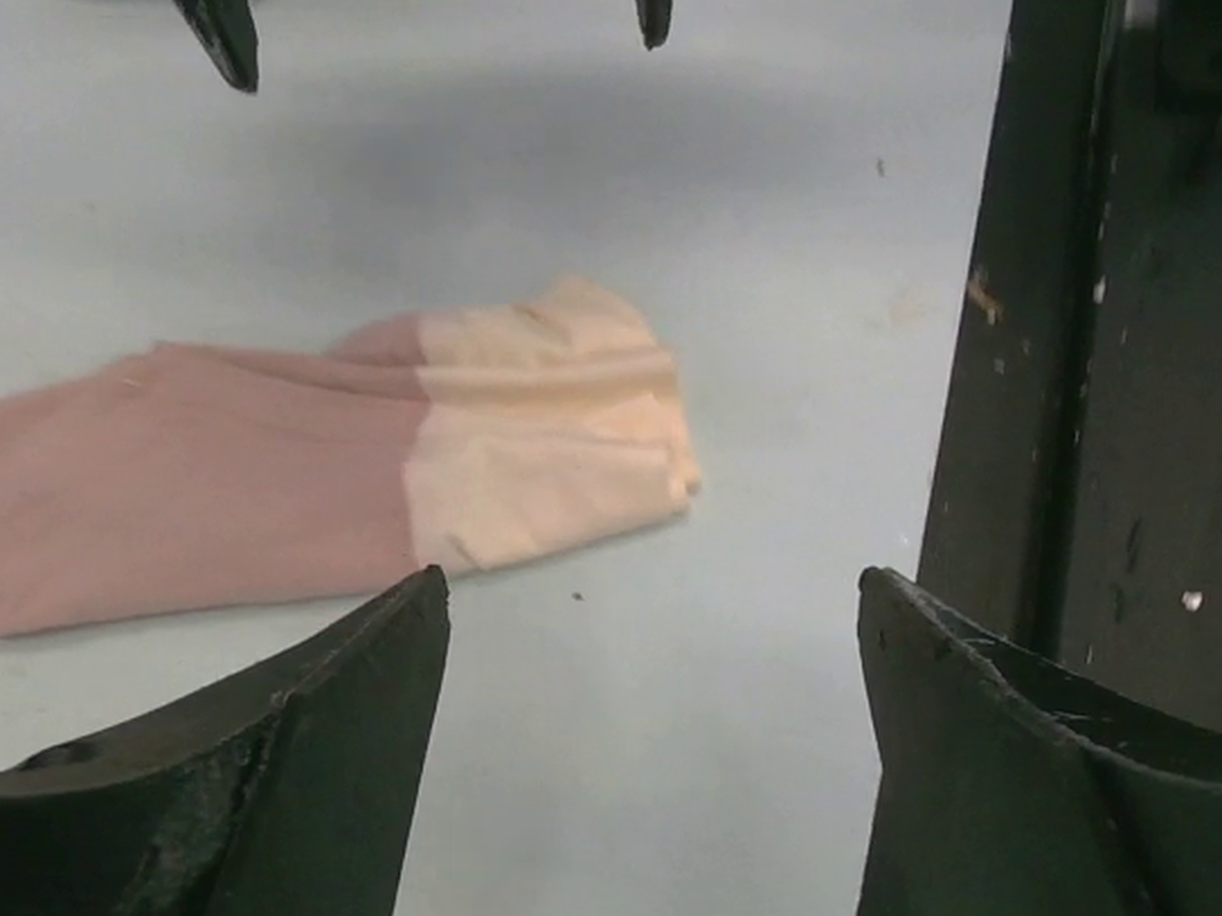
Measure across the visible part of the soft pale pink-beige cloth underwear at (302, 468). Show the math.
Physical size ≈ 7.7 cm
Edges: (283, 354), (323, 594)
Size in pixels = √((323 − 283)² + (594 − 354)²) = 243 px
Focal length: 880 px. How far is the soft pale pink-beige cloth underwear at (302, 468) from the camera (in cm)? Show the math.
Depth = focal length × physical size / size in pixels = 880 × 7.7 / 243 = 27.9 cm
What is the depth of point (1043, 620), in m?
0.23
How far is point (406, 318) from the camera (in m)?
0.28
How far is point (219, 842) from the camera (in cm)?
7.4
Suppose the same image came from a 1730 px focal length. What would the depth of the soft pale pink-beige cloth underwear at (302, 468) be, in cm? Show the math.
Depth = focal length × physical size / size in pixels = 1730 × 7.7 / 243 = 54.8 cm
